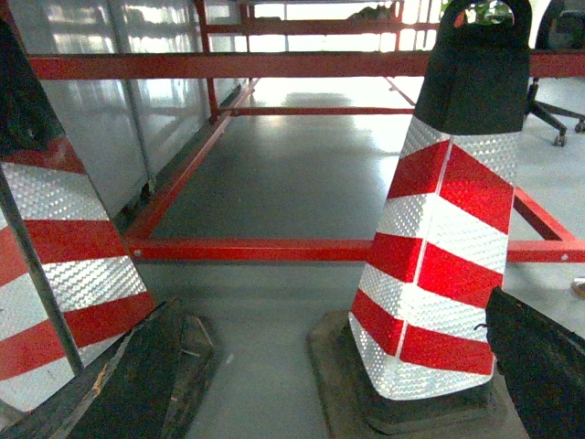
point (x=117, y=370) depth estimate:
7.2 cm
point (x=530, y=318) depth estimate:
8.5 cm
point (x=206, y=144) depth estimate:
160.8 cm
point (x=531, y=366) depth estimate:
8.4 cm
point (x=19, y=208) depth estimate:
40.9 cm
